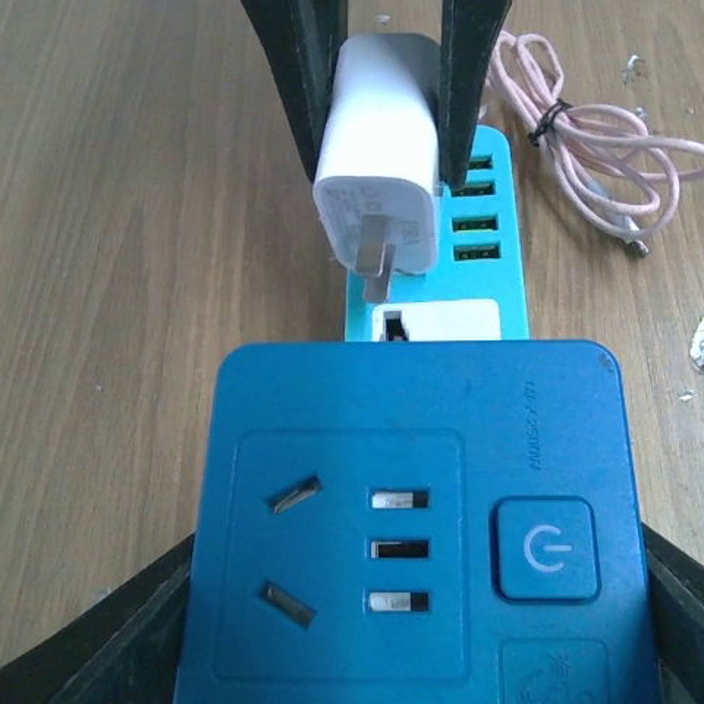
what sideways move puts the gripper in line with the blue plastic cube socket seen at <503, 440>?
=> The side-to-side move that centers the gripper on the blue plastic cube socket seen at <503, 440> is 0.01 m right.
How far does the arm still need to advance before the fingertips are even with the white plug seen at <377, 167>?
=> Along where the gripper points, the separation between its tips and the white plug seen at <377, 167> is 0.05 m.
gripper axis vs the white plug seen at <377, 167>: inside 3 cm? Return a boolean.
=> False
